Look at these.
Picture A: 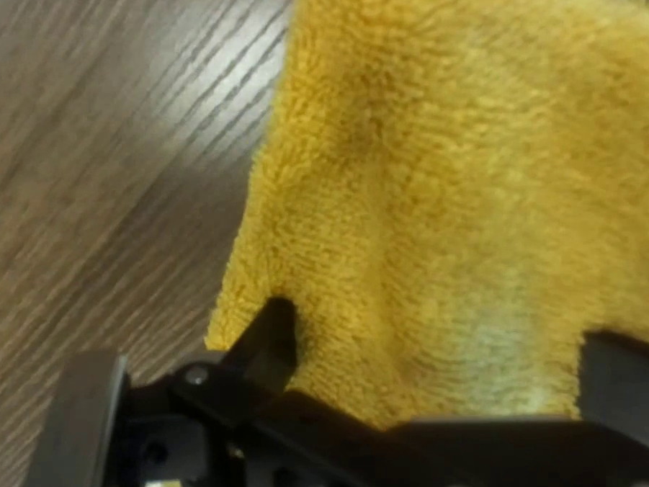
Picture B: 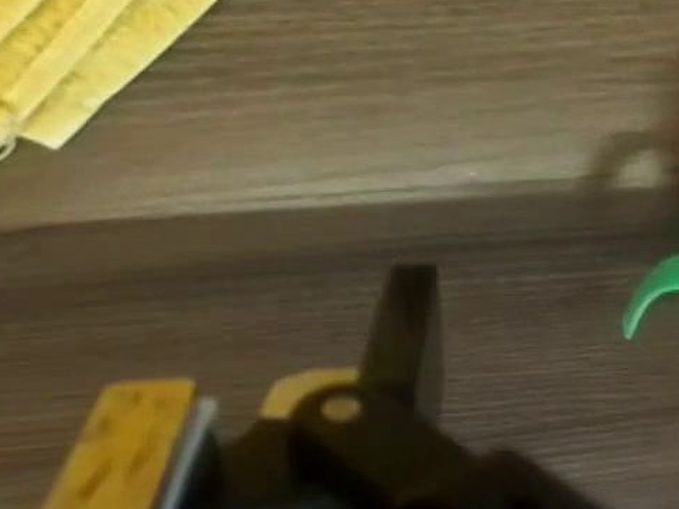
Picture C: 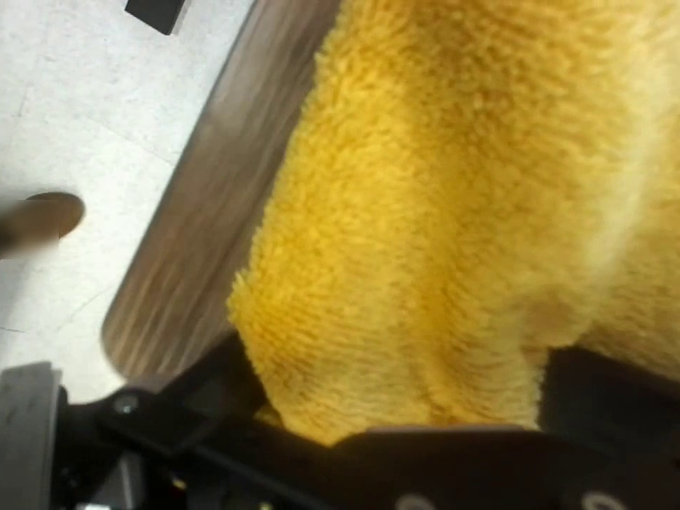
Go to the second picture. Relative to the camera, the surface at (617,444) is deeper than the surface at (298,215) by 5.5 cm.
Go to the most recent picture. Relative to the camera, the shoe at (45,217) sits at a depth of 90.3 cm.
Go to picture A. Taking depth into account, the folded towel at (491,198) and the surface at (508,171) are 0.8 cm apart.
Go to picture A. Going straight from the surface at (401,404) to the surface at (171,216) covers 8.9 cm.
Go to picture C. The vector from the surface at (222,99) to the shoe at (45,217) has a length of 93.3 cm.
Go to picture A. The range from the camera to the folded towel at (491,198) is 13.2 cm.
